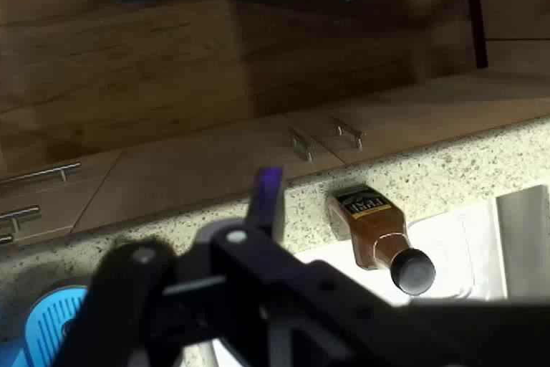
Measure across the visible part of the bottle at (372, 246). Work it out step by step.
True size ≈ 6.6 cm
Edges: (354, 257), (405, 227)
Apparent size = √((405 - 354)² + (257 - 227)²) = 59 px
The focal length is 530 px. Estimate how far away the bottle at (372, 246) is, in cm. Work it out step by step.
Depth = focal length · true size / apparent size = 530 · 6.6 / 59 = 59.3 cm
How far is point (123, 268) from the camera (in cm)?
10.2
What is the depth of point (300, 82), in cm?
154.6
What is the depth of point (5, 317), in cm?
60.1
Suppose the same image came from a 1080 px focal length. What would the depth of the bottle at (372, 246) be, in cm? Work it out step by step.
Depth = focal length · true size / apparent size = 1080 · 6.6 / 59 = 120.8 cm
